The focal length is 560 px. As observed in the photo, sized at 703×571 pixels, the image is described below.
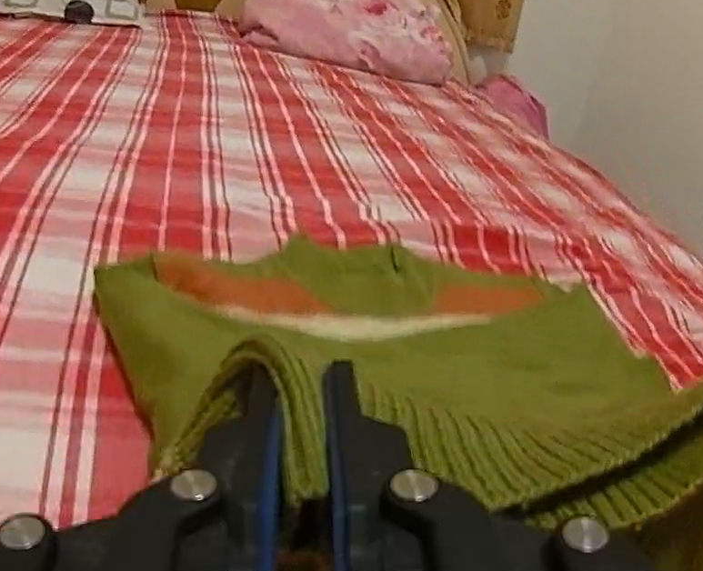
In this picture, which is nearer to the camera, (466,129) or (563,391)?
(563,391)

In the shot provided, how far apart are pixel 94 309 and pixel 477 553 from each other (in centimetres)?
34.1

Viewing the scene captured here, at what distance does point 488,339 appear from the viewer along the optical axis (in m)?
0.42

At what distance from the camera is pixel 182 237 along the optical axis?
44.8cm

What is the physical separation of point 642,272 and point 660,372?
0.28 metres

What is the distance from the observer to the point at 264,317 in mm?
383

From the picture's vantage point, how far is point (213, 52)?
109.4cm

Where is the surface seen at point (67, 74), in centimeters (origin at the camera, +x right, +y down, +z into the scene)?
(-45.5, -33.6, 76.2)

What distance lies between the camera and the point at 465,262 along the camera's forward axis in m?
0.55

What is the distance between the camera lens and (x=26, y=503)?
219mm

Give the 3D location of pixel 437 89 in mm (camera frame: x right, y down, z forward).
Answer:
(229, -500, 1358)

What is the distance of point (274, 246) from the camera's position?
1.567 feet

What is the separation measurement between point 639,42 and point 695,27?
284mm

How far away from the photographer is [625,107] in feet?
6.21

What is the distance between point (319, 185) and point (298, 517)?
1.808 feet

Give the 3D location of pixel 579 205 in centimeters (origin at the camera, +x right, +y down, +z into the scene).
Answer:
(36.5, -12.1, 82.4)

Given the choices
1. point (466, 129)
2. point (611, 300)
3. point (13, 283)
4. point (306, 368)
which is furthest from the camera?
point (466, 129)

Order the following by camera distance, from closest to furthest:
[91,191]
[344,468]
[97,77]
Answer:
1. [344,468]
2. [91,191]
3. [97,77]

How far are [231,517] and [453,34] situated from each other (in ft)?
6.31

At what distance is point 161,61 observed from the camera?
3.112ft

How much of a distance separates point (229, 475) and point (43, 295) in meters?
0.32

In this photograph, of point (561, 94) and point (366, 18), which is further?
point (561, 94)
